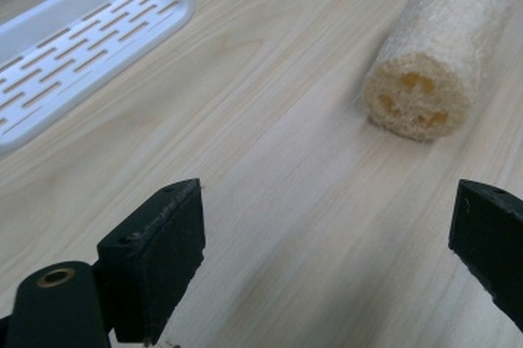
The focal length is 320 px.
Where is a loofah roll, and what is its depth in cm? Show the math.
Position in the image: (431, 66)
Endpoints: (385, 41), (481, 77)
Size in the image = √((481 - 385)² + (77 - 41)²) = 103 px
Actual size ≈ 4.3 cm
Distance = focal length · actual size / size in the image = 320 · 4.3 / 103 = 13.4 cm
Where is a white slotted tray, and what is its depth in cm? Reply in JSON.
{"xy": [62, 47], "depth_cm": 19.1}
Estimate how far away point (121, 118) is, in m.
0.17
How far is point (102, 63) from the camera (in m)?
0.18
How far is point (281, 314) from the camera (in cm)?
12.2
